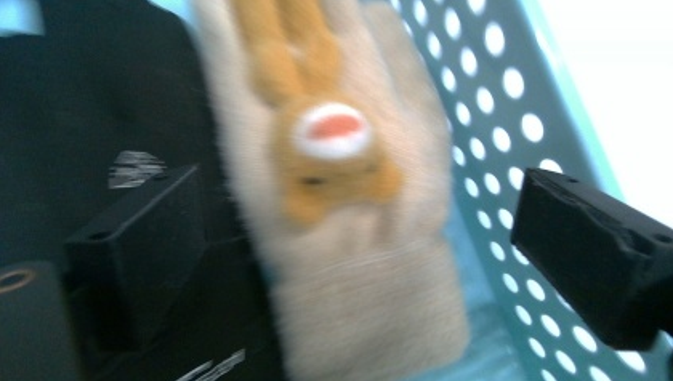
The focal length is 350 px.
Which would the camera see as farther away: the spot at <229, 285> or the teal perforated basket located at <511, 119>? It would be the spot at <229, 285>.
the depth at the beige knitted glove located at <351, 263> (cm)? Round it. Estimated at 15 cm.
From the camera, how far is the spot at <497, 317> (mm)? Roughly 167 mm.
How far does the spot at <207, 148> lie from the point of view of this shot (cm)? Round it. The camera is 15 cm from the spot at <207, 148>.
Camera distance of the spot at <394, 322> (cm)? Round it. The spot at <394, 322> sits about 15 cm away.
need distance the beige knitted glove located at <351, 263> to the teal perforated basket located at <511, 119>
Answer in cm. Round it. Just about 8 cm.
